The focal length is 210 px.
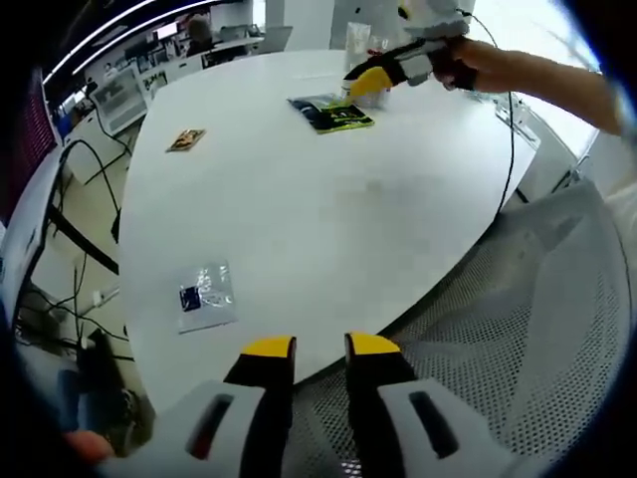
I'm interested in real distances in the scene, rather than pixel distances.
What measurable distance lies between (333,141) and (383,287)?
22.1 centimetres

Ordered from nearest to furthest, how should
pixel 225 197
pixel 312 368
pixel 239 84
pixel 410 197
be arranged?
1. pixel 312 368
2. pixel 225 197
3. pixel 410 197
4. pixel 239 84

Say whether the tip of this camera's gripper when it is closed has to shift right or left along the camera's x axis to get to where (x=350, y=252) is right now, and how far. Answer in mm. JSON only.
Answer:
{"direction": "right", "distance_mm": 30}

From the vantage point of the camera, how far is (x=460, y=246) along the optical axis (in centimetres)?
21.4

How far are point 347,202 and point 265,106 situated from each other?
294 mm

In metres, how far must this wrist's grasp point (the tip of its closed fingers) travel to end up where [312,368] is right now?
0.06

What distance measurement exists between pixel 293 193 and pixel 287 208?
2.2cm

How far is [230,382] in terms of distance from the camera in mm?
61

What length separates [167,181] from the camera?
23.6cm

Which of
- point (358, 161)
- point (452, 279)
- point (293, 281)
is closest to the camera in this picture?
point (293, 281)

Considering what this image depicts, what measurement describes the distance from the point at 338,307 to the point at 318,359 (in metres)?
0.05

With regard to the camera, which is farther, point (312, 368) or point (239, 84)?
point (239, 84)

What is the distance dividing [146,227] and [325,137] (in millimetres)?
285

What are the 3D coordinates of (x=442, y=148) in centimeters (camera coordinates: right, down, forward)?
(22.6, -16.9, 32.2)

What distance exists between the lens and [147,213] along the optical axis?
207mm

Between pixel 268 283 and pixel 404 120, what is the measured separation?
0.40 meters

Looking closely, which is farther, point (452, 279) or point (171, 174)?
point (171, 174)

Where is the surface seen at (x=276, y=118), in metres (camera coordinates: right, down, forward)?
(-0.082, -0.215, 0.323)

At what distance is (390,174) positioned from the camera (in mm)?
263

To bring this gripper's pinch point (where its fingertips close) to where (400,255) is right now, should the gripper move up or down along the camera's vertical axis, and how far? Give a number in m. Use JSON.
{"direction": "up", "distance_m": 0.034}

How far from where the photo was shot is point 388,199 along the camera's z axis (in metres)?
0.24

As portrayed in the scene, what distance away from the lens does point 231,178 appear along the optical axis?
0.791ft

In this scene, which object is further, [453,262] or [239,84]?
[239,84]

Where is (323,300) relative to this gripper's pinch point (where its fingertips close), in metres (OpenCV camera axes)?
(0.004, 0.002, 0.052)

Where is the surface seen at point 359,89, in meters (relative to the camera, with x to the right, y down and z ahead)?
(0.041, -0.164, 0.184)

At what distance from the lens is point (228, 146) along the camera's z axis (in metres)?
0.28

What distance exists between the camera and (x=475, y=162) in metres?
0.32
